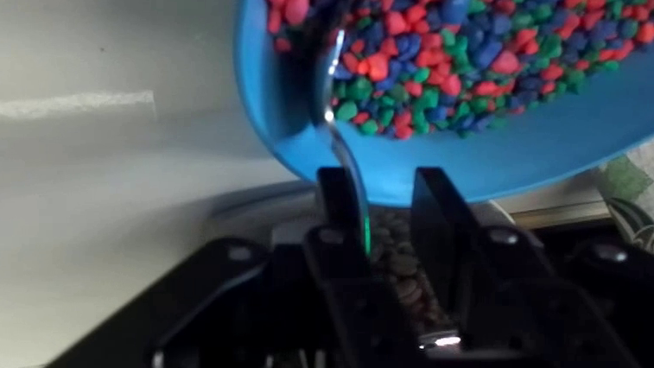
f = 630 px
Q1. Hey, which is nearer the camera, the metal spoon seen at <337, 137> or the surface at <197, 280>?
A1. The surface at <197, 280>.

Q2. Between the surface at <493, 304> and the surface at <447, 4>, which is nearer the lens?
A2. The surface at <493, 304>.

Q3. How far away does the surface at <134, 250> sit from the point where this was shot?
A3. ~32.5 cm.

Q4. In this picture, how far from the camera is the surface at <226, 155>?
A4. ~28.3 cm.

